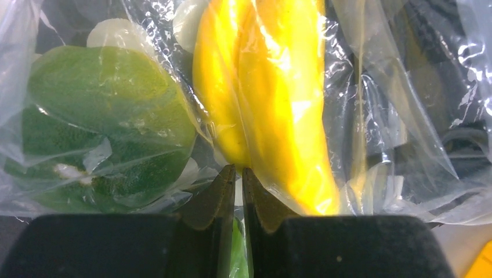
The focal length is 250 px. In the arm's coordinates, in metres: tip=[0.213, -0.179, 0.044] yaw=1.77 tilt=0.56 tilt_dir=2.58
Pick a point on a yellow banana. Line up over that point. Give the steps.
Yellow banana: pixel (281, 46)
Where the gripper would land: (237, 171)
Offset right in the image: about 0.022 m
Offset up in the image: about 0.069 m
Image right, in the arm's axes = (cos(yaw), sin(yaw)) = (cos(1.77), sin(1.77)) = (-0.198, 0.980)
Image up, in the arm's axes = (-sin(yaw), cos(yaw)) = (-0.980, -0.198)
Move = offset right * image right + offset up * image up = 0.022 * (-0.198, 0.980) + 0.069 * (-0.980, -0.198) = (-0.072, 0.008) m
Goal = tip + move = (0.213, -0.179) + (-0.072, 0.008) = (0.141, -0.171) m
Distance to move = sqrt((-0.072)^2 + 0.008^2) = 0.072 m
Already lined up (within 0.02 m)? 0.072 >= 0.02, so no
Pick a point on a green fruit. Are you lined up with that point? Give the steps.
Green fruit: pixel (109, 135)
Where the gripper would land: (237, 171)
Offset right in the image: about -0.064 m
Offset up in the image: about 0.025 m
Image right, in the arm's axes = (cos(yaw), sin(yaw)) = (cos(1.77), sin(1.77)) = (-0.198, 0.980)
Image up, in the arm's axes = (-sin(yaw), cos(yaw)) = (-0.980, -0.198)
Move = offset right * image right + offset up * image up = -0.064 * (-0.198, 0.980) + 0.025 * (-0.980, -0.198) = (-0.012, -0.068) m
Goal = tip + move = (0.213, -0.179) + (-0.012, -0.068) = (0.201, -0.247) m
Distance to move = sqrt((-0.012)^2 + (-0.068)^2) = 0.069 m
Lined up (within 0.02 m)? 0.069 >= 0.02, so no
